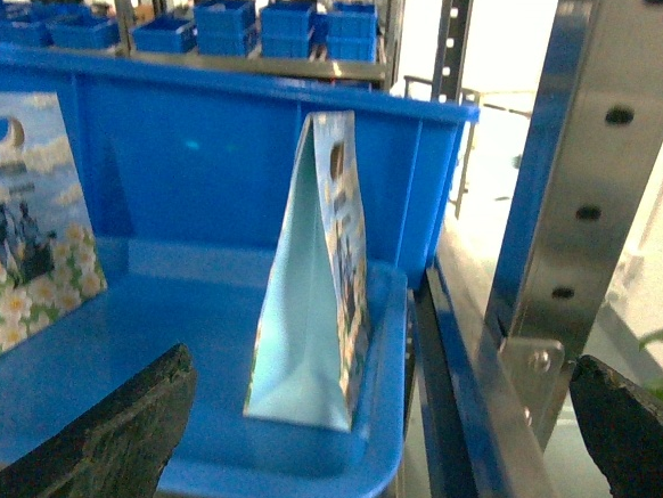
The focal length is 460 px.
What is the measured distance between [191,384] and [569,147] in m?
0.221

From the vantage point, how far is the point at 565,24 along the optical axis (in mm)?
236

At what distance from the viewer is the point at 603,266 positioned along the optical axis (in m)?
0.260

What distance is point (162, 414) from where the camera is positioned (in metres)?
0.084

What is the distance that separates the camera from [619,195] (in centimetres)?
24.0

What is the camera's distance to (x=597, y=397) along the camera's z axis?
3.45 inches

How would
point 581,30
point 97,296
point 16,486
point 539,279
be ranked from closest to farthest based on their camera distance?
point 16,486, point 581,30, point 539,279, point 97,296

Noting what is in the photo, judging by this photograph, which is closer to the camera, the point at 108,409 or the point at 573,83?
the point at 108,409

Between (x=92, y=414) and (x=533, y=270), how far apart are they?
9.83 inches

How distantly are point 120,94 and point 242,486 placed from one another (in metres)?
0.346

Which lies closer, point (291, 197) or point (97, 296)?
point (291, 197)

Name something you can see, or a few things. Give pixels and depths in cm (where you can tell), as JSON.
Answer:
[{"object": "gift bag", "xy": [311, 280], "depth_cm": 24.7}, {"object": "shiny blue tray", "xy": [197, 454]}, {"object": "bin", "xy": [197, 145]}]

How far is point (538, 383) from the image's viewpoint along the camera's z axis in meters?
0.307

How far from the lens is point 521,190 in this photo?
0.921 ft

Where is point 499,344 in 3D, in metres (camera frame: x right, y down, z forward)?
(0.111, 0.064, 0.296)

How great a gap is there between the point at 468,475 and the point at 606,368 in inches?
6.58

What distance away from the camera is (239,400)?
0.266m

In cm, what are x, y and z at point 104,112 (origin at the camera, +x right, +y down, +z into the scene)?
(-19.8, -11.9, 40.1)
